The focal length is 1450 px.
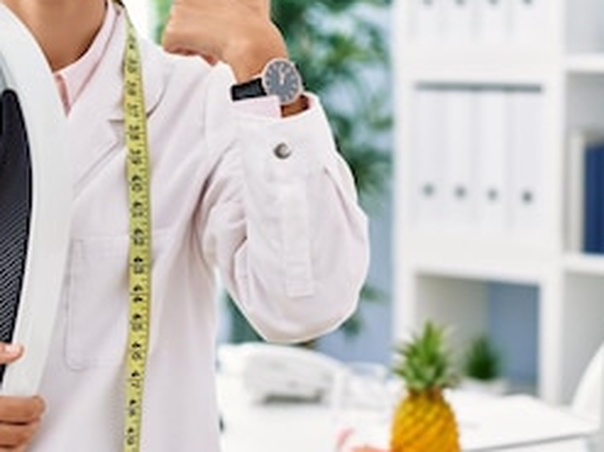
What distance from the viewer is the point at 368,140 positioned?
410 cm

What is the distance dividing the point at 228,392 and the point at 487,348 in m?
1.28

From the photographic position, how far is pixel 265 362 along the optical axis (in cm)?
253

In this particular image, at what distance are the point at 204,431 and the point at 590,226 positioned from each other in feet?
7.55

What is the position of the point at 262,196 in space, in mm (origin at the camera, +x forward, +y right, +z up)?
(1218, -33, 25)

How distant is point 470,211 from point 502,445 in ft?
4.31

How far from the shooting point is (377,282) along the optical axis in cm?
421

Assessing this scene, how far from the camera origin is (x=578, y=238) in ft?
11.4

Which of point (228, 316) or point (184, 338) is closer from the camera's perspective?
point (184, 338)

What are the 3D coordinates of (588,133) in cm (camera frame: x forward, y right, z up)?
(350, 69, 22)

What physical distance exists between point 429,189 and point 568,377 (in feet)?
1.88

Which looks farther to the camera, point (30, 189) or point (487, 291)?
point (487, 291)

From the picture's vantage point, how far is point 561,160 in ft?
11.2

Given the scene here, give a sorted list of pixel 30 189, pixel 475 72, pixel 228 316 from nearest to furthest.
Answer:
1. pixel 30 189
2. pixel 475 72
3. pixel 228 316

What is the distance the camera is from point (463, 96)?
3.53 meters

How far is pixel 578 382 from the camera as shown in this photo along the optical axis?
3578mm

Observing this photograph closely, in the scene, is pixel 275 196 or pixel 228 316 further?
pixel 228 316

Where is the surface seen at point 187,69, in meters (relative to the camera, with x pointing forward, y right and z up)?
(1.36, -0.11, 0.15)

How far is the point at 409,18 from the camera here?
11.7ft

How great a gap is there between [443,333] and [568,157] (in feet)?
4.67

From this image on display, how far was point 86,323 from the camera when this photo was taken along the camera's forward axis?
49.6 inches

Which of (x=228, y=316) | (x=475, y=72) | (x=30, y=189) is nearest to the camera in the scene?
(x=30, y=189)

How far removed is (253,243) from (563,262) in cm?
232
